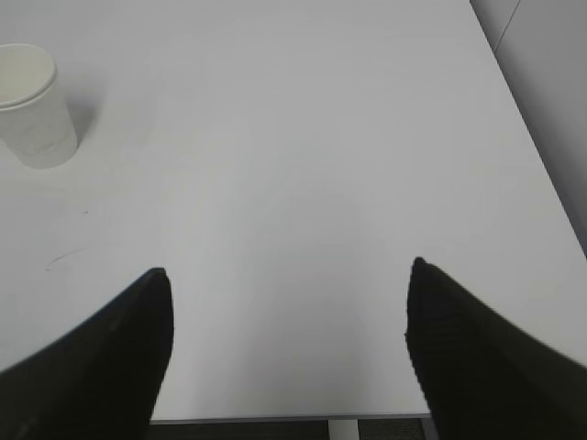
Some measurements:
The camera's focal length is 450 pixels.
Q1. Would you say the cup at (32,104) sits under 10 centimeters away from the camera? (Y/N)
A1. N

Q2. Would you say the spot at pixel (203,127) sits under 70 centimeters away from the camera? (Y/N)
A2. Y

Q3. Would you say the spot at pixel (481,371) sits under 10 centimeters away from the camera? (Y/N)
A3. Y

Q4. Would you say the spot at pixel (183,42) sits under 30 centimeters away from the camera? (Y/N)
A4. N

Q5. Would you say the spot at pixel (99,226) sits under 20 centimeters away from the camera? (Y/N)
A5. N

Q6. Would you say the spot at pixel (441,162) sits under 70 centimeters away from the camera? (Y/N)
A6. Y

